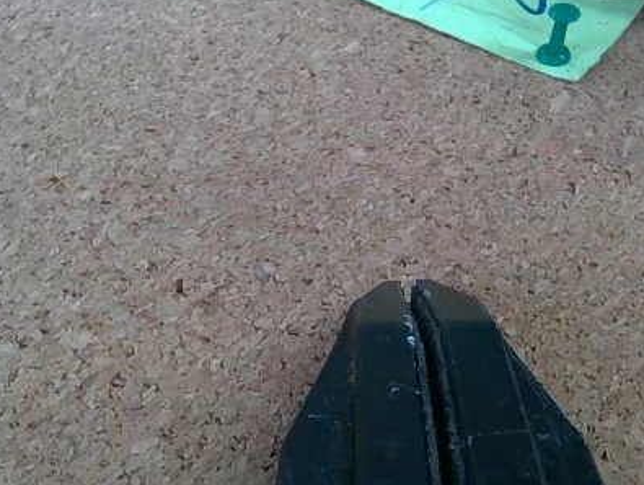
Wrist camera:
Is point <216, 301> at less than 6 cm from the camera?
Answer: no
Is point <7, 59> at less than 20 cm from the camera?
Answer: yes
Is point <416, 48> at less than 9 cm from the camera?
Answer: no
Is point <158, 469> at less than 6.5 cm from the camera?
Answer: no
Is point <396, 64> at less than 28 cm from the camera?
Answer: yes
Is point <264, 162> at less than 20 cm from the camera?
Answer: yes
How far does the camera sit from point <17, 97>?
Answer: 14.2 cm
